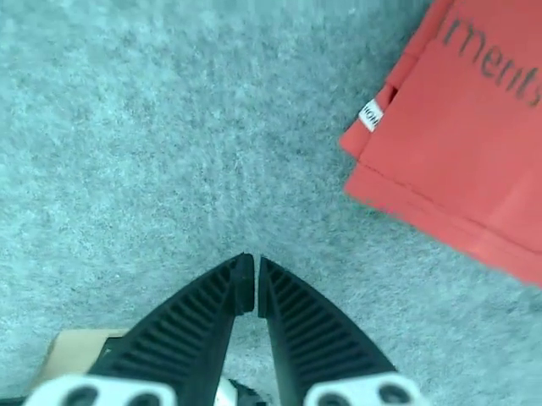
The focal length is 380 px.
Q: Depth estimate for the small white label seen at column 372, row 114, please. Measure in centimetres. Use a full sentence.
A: From the viewpoint of this photo, the small white label seen at column 372, row 114 is 19.6 cm away.
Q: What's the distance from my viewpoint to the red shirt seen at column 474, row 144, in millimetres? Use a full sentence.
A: The z-distance from the camera to the red shirt seen at column 474, row 144 is 193 mm.
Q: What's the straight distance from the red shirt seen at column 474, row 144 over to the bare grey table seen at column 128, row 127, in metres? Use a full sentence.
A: Taking depth into account, the red shirt seen at column 474, row 144 and the bare grey table seen at column 128, row 127 are 0.184 m apart.
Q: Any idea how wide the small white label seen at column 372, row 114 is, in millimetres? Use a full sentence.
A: The span of the small white label seen at column 372, row 114 from edge to edge is 11 mm.
